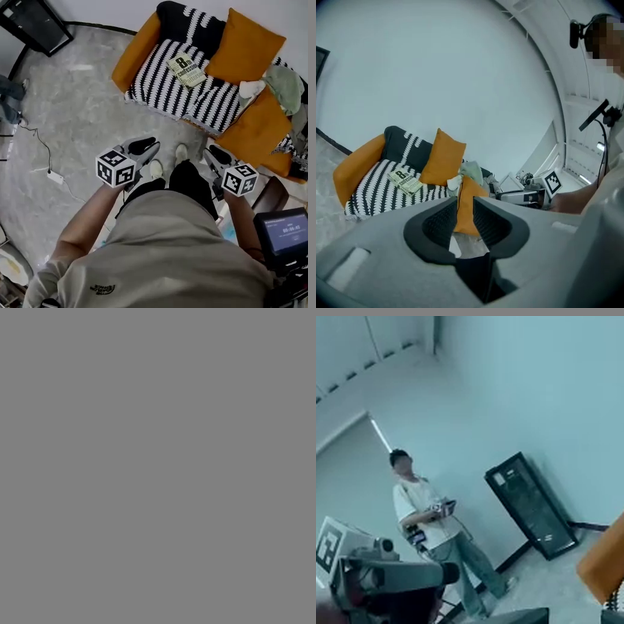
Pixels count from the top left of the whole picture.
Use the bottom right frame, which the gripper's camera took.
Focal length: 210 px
> Can you measure the dark leaning panel seen at column 531, row 504 to the point at column 591, row 397?
4.0 feet
> Say the depth of the dark leaning panel seen at column 531, row 504.
6.5 feet
> I'd like the distance from the camera to the point at column 620, row 538.
2.0 feet
> The point at column 594, row 604 is how far from the camera?
3.2 feet
> Which has the larger depth value, the point at column 591, row 397 or the point at column 498, row 604?
the point at column 498, row 604
> Kindly provide the distance between the point at column 498, row 604 and the point at column 446, row 363.
9.3 feet
> Please give distance of the point at column 620, row 538 from the point at column 422, row 383.
9.3 feet
